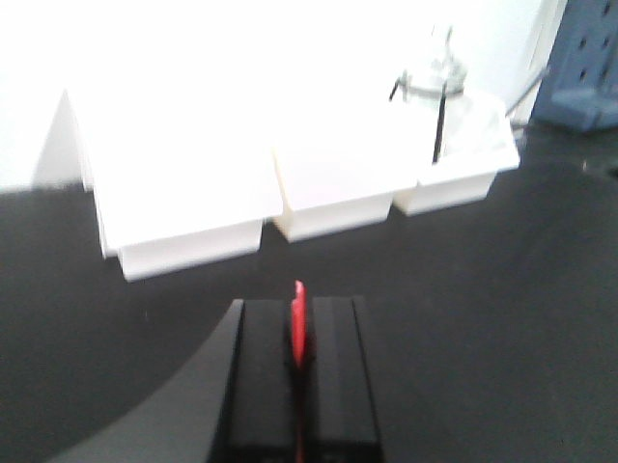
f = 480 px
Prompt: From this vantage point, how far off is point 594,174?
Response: About 28.0 inches.

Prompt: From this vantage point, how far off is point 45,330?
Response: About 14.5 inches.

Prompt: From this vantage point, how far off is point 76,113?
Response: About 18.1 inches.

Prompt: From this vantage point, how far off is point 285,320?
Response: About 4.1 inches.

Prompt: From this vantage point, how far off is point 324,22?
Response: About 24.7 inches.

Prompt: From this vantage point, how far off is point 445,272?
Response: About 18.5 inches.

